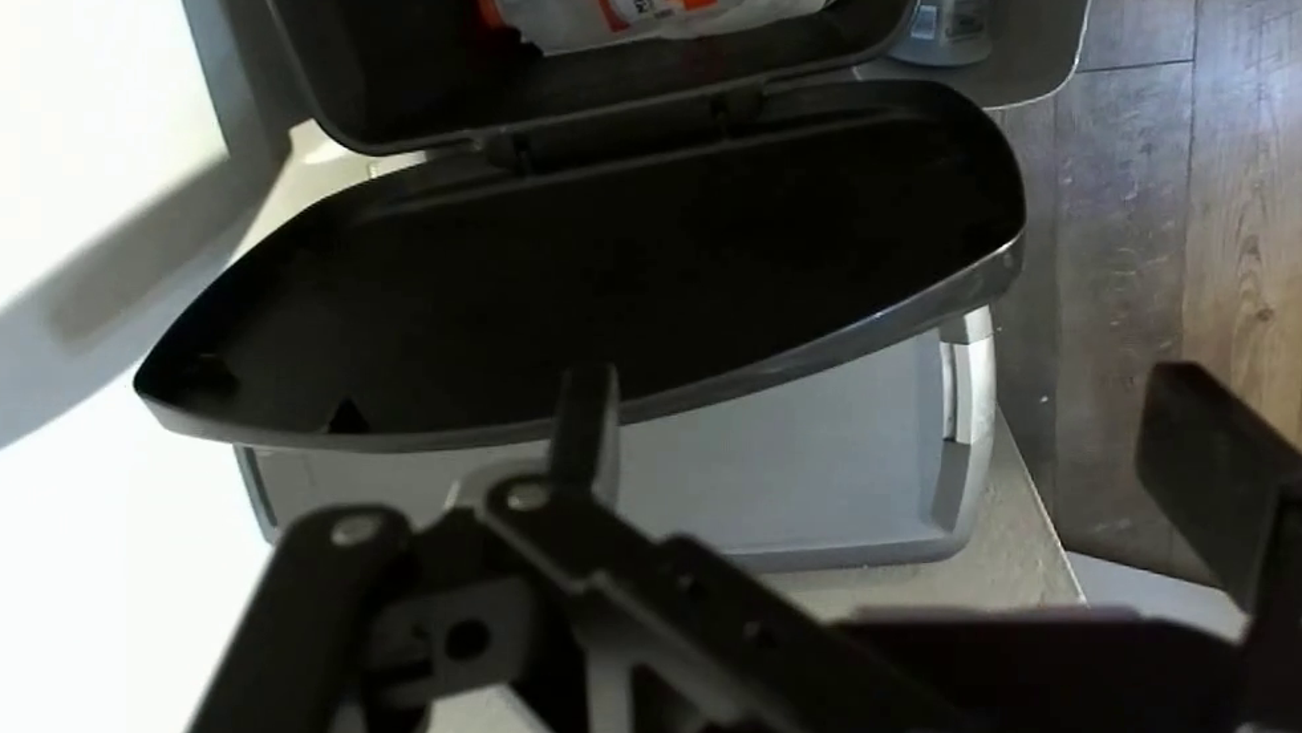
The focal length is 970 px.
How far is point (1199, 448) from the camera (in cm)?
14.3
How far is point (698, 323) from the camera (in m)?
0.409
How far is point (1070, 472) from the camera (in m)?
1.357
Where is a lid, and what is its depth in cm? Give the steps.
Pixel: (726, 262)
Edge pixels: (141, 367), (1022, 196)
Apparent size = √((1022 - 141)² + (367 - 196)²) = 897 px
Actual size ≈ 39.7 cm
Distance = focal length · actual size / apparent size = 970 · 39.7 / 897 = 42.9 cm
